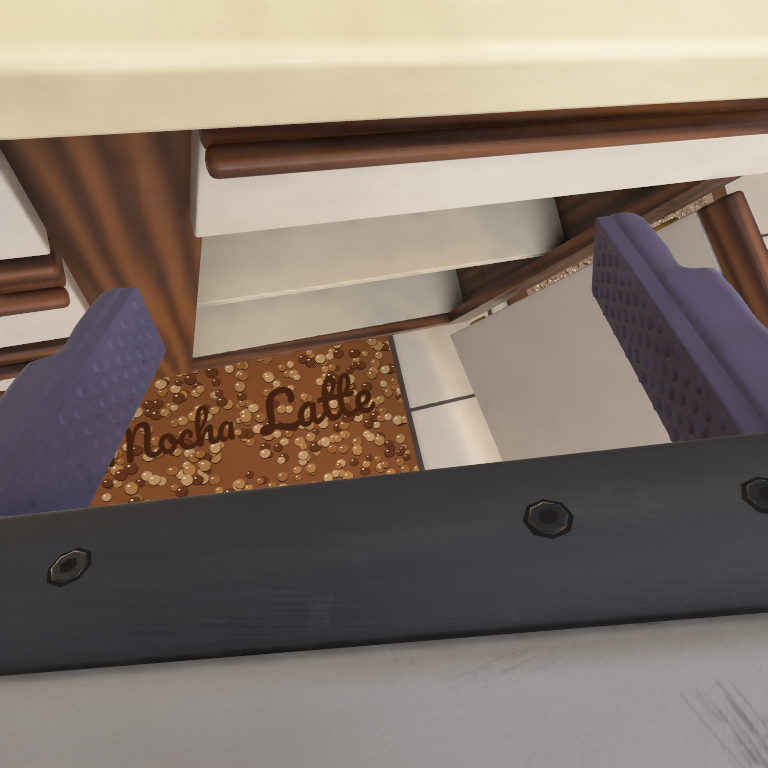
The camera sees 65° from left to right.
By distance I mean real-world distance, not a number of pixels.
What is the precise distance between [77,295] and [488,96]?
31.1cm

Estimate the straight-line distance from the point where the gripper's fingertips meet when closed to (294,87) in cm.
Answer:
8.0

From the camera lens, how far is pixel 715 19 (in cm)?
23.0

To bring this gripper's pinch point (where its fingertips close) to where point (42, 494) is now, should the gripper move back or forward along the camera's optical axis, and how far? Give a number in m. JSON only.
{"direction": "back", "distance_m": 0.044}

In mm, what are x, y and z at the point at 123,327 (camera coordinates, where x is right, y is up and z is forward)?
(-60, 13, 141)

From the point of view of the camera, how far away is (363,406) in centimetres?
110.8

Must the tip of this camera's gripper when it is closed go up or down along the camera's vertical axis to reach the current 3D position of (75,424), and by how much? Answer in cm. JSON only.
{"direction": "down", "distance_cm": 3.2}

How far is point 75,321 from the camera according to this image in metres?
0.46

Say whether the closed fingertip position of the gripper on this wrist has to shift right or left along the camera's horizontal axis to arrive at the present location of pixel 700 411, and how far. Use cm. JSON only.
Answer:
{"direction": "right", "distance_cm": 5.3}

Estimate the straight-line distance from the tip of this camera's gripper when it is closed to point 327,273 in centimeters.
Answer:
55.2

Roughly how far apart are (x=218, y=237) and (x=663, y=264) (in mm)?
603

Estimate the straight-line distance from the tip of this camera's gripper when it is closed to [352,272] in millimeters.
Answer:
560

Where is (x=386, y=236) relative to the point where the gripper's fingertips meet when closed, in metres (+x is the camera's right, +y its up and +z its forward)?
(0.008, 0.151, 0.569)

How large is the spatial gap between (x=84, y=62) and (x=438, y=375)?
1.03 meters

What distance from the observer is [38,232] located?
29.8 cm

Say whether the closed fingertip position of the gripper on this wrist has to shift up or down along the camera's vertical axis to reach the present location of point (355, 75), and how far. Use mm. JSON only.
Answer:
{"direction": "up", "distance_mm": 72}

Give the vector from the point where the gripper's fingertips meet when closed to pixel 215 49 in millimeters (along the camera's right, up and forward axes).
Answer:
(-42, 68, 16)

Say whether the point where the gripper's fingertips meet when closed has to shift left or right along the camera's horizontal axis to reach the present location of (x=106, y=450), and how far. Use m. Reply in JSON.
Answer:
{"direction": "left", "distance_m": 0.053}

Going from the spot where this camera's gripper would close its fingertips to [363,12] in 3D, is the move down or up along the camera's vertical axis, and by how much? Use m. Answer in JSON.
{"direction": "up", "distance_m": 0.088}

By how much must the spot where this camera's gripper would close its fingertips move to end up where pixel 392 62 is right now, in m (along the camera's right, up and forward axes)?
(0.007, 0.076, 0.037)
